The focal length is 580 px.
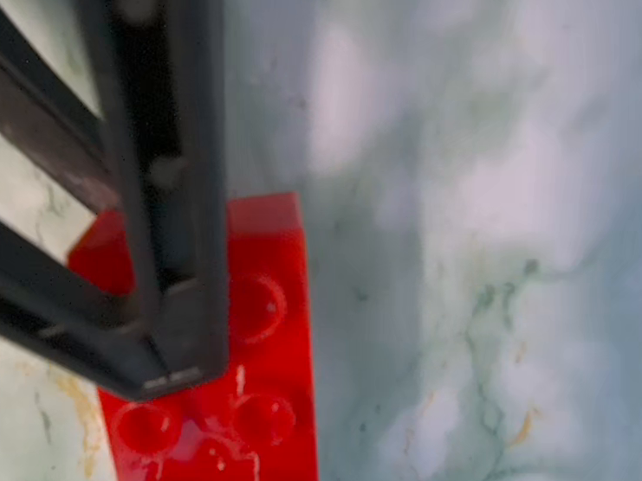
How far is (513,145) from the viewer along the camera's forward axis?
123mm

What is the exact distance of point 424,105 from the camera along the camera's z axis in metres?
0.118

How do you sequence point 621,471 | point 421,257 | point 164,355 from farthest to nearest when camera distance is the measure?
point 621,471
point 421,257
point 164,355

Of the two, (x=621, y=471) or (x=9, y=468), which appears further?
(x=621, y=471)

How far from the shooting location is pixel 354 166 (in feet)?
0.386

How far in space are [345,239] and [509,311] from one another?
0.039 metres

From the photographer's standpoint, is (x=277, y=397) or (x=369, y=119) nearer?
(x=277, y=397)

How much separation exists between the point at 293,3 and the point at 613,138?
0.218 feet

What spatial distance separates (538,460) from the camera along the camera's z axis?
145mm

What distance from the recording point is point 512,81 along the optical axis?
0.394ft

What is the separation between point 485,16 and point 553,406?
0.080 m

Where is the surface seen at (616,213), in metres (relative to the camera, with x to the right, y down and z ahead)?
(0.058, -0.004, 0.131)

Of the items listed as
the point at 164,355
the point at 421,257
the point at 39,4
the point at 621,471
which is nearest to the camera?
the point at 164,355

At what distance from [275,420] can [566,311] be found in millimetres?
81

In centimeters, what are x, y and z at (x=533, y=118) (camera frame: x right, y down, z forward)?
(3.8, -2.0, 12.3)

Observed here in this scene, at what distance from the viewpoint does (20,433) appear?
4.57 inches

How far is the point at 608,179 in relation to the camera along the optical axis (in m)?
0.129

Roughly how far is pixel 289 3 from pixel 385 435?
3.42 inches

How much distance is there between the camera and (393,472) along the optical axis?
138 mm

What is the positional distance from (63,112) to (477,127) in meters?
0.076

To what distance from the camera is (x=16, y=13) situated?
98mm

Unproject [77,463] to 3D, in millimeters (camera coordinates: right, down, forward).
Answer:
(-55, 47, 121)

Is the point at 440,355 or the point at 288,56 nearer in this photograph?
the point at 288,56
